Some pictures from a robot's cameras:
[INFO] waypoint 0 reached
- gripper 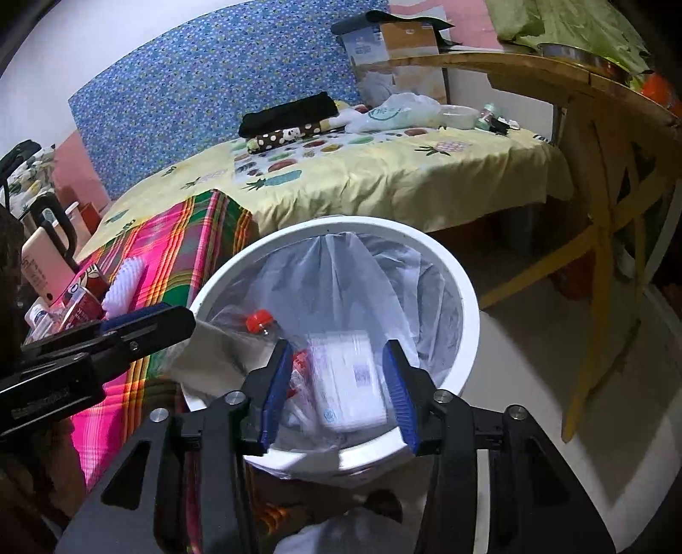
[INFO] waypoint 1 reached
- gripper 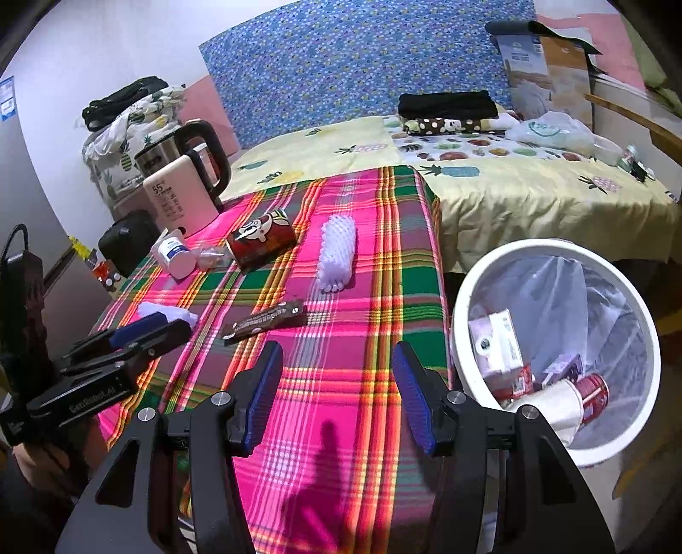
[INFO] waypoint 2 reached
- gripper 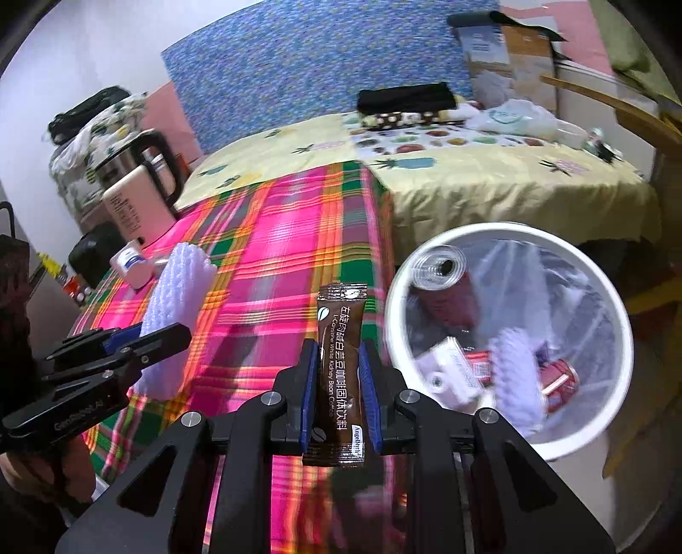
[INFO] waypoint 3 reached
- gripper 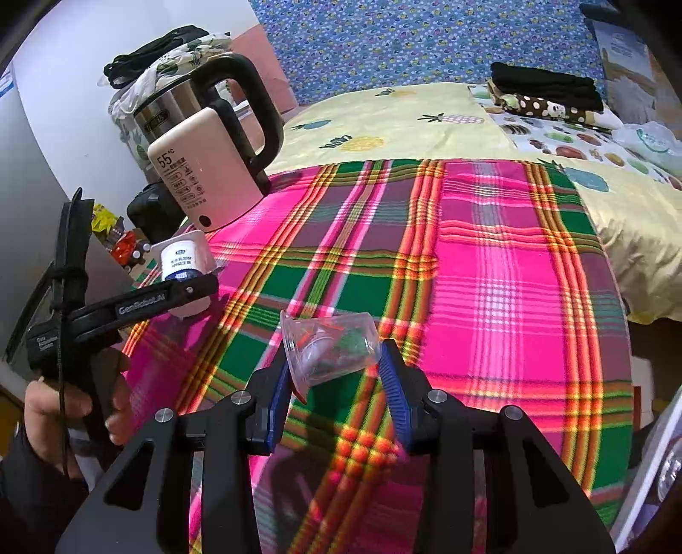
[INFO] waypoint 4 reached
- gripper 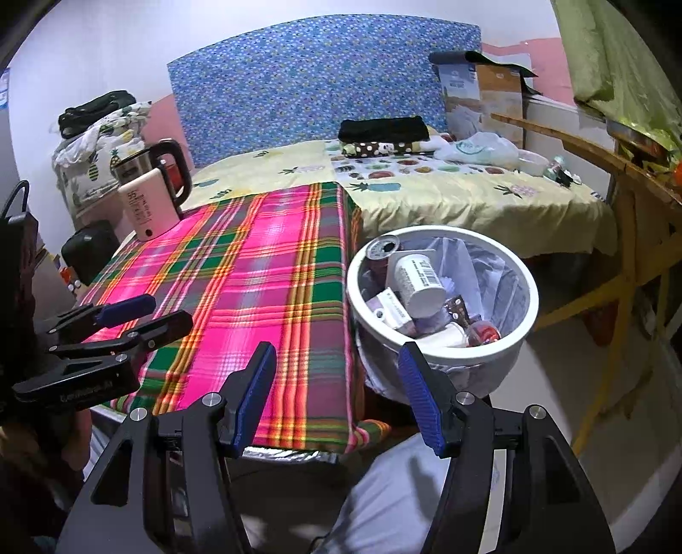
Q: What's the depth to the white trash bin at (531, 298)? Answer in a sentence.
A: The white trash bin at (531, 298) appears at a camera distance of 23.8 cm.
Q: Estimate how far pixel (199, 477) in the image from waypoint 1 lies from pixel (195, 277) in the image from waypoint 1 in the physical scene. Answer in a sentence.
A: In the real scene, pixel (195, 277) in the image from waypoint 1 and pixel (199, 477) in the image from waypoint 1 are separated by 36.7 cm, point to point.
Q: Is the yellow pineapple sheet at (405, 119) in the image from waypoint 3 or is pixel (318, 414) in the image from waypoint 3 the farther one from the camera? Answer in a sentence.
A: Comparing pixel (318, 414) in the image from waypoint 3 and the yellow pineapple sheet at (405, 119) in the image from waypoint 3, the more distant object is the yellow pineapple sheet at (405, 119) in the image from waypoint 3.
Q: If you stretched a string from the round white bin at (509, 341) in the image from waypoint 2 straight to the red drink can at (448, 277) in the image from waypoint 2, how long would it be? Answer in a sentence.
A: The Euclidean distance from the round white bin at (509, 341) in the image from waypoint 2 to the red drink can at (448, 277) in the image from waypoint 2 measures 8.4 cm.
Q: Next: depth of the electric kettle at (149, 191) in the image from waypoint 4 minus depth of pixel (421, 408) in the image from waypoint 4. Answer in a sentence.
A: How much farther the electric kettle at (149, 191) in the image from waypoint 4 is than pixel (421, 408) in the image from waypoint 4 from the camera: 39.0 cm.
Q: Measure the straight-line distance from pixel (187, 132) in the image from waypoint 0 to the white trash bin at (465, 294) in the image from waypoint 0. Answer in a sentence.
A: The 3D distance between pixel (187, 132) in the image from waypoint 0 and the white trash bin at (465, 294) in the image from waypoint 0 comes to 150.6 cm.
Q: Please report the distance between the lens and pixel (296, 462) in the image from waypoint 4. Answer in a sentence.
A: Pixel (296, 462) in the image from waypoint 4 appears at a camera distance of 16.7 cm.
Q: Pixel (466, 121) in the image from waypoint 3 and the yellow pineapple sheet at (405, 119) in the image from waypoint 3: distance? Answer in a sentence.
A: Between pixel (466, 121) in the image from waypoint 3 and the yellow pineapple sheet at (405, 119) in the image from waypoint 3, the distance is 18.2 cm.
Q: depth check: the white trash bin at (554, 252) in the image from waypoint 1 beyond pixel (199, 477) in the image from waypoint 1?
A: yes
